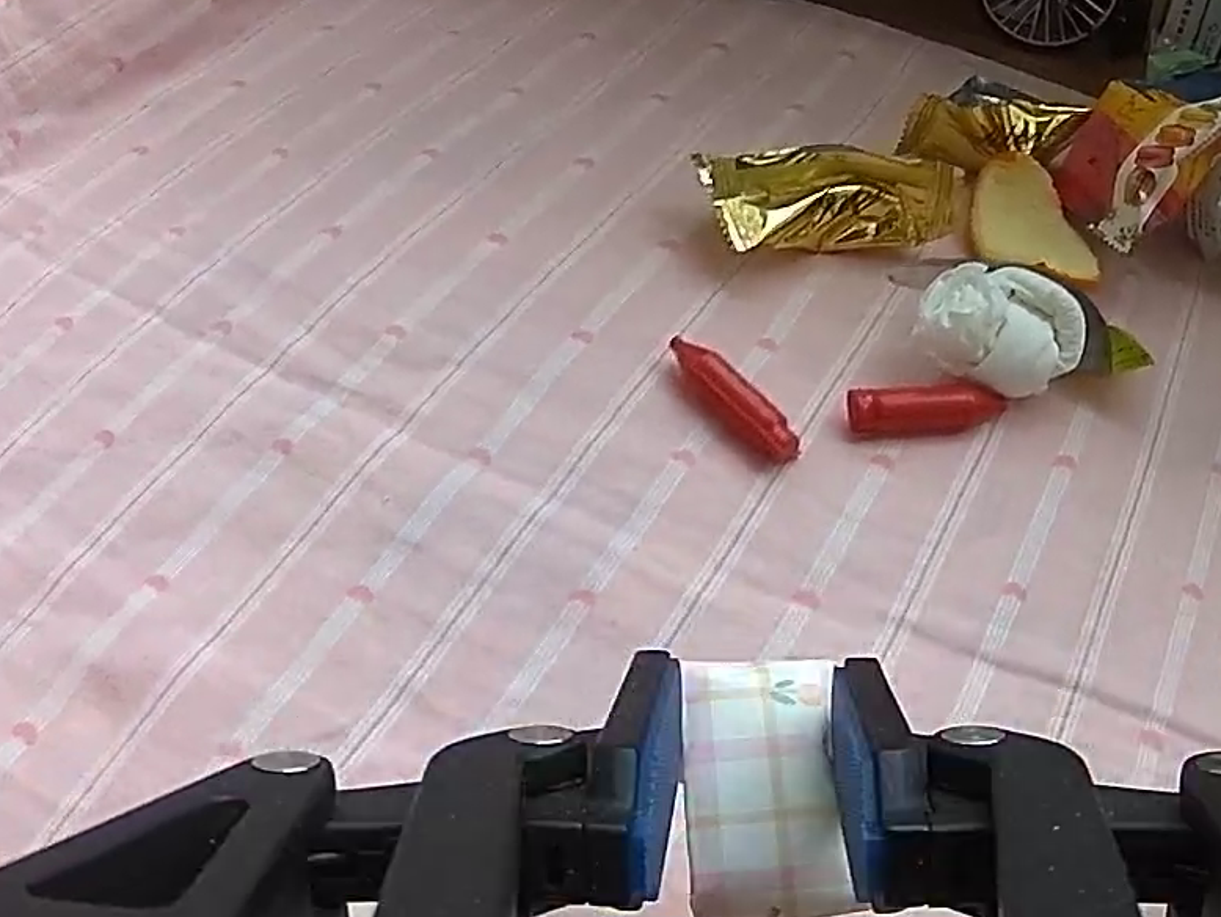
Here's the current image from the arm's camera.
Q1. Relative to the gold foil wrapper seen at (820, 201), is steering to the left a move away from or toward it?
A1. away from

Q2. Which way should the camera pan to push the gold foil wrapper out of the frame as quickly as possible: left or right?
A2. left

